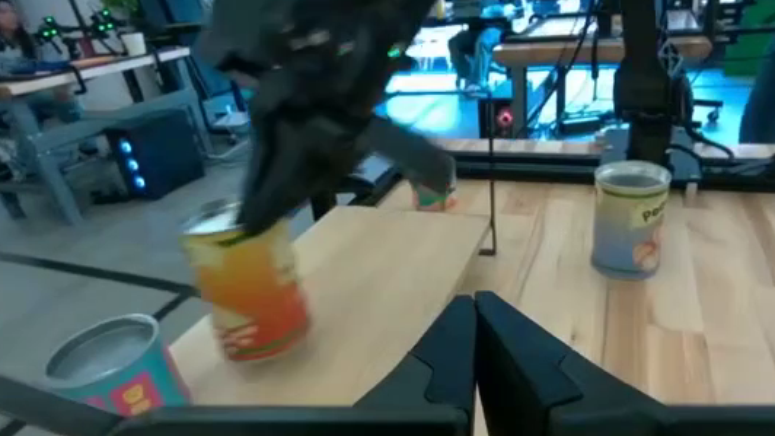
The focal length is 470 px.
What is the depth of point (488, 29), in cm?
349.0
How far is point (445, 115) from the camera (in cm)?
358.5
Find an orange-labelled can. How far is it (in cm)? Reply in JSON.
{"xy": [252, 292], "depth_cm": 31.4}
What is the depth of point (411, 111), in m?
3.749
